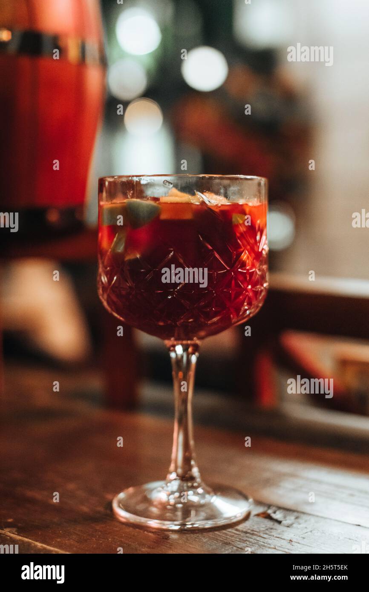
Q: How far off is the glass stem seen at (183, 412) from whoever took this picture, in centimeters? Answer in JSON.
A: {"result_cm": 52.2}
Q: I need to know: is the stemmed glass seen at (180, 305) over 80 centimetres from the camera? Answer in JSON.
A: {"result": false}
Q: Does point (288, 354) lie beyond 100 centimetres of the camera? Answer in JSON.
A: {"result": false}
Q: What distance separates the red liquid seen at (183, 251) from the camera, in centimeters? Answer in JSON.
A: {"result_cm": 49.5}
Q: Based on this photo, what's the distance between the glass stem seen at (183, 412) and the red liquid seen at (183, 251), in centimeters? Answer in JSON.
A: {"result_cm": 8.9}
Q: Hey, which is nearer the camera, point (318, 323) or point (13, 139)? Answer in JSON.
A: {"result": "point (13, 139)"}
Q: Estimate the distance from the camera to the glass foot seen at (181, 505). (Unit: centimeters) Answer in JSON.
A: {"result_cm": 50.8}
